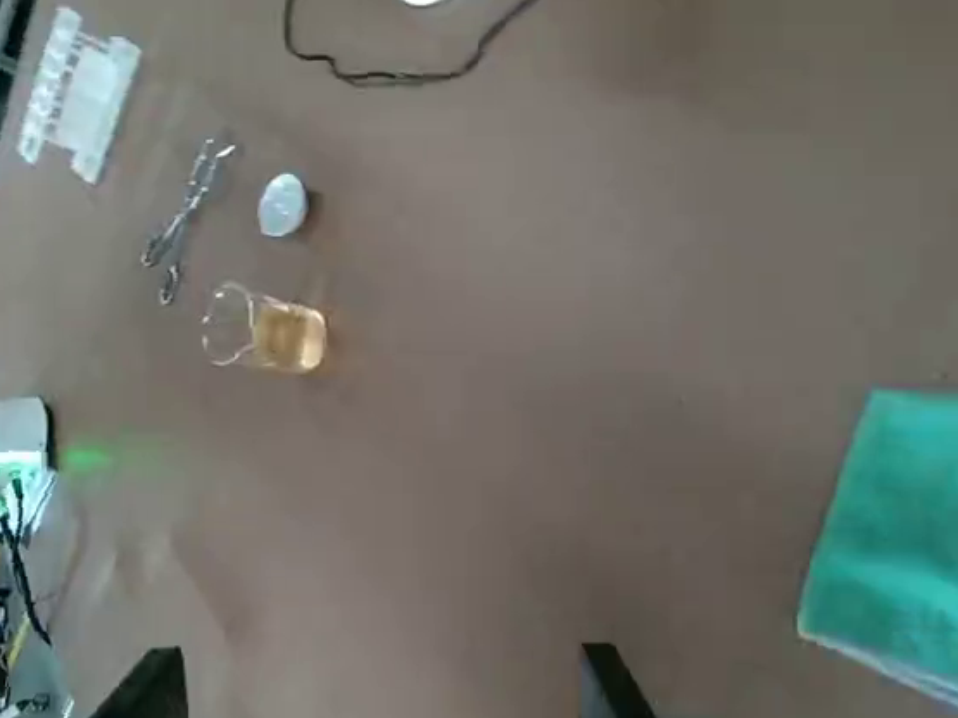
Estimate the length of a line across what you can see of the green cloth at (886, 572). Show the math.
Real size ≈ 15.0 cm
Opposite edges: (886, 392), (886, 672)
Size in pixels = 672 − 392 = 280 px
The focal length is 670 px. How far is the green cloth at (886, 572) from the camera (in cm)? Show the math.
Distance from the camera = focal length × real size / size in pixels = 670 × 15.0 / 280 = 35.9 cm
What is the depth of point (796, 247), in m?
0.406
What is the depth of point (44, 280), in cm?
116.8
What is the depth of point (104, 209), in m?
1.033
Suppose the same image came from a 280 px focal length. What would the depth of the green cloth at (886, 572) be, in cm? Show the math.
Distance from the camera = focal length × real size / size in pixels = 280 × 15.0 / 280 = 15.0 cm
